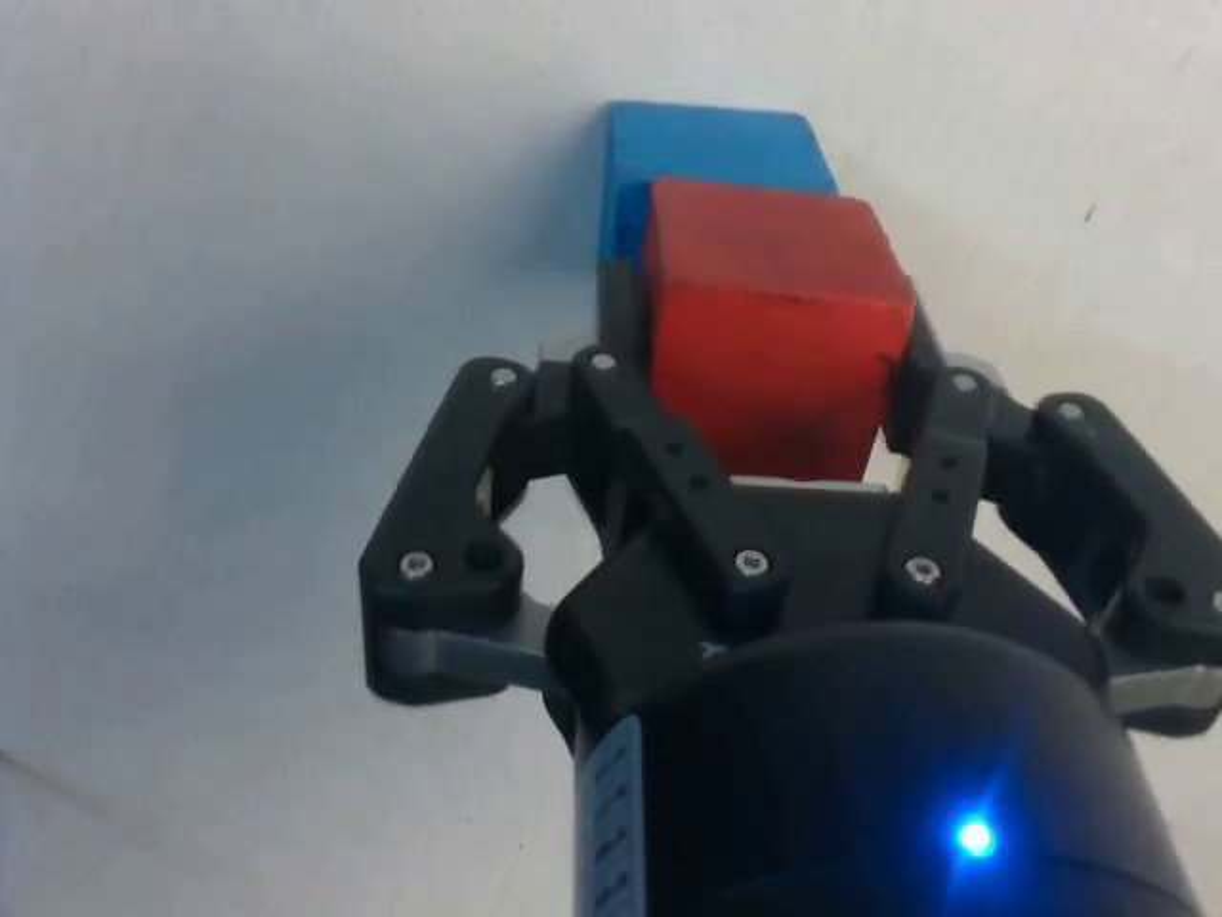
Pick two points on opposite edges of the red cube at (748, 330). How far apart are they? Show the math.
Real size ~ 4.6 cm
Opposite edges: (653, 321), (904, 346)
Size in the image = sqrt((904 - 653)**2 + (346 - 321)**2) = 252 px
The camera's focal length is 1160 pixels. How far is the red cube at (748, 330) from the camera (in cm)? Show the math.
Depth = focal length * real size / size in the image = 1160 * 4.6 / 252 = 21.2 cm
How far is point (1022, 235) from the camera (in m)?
0.32
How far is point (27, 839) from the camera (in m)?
0.47
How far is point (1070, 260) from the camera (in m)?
0.32
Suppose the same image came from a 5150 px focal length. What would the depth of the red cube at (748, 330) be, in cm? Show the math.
Depth = focal length * real size / size in the image = 5150 * 4.6 / 252 = 94.0 cm
